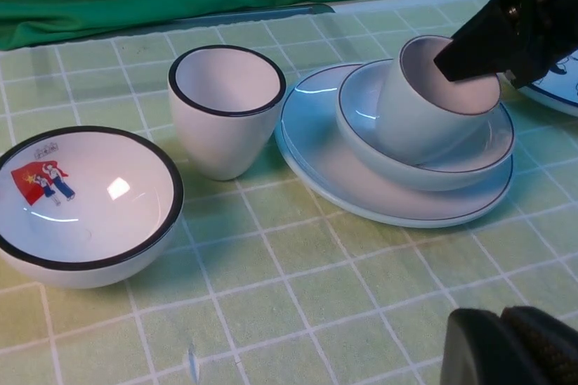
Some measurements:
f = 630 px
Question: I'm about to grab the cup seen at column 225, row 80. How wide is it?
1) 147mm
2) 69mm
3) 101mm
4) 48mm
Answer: 2

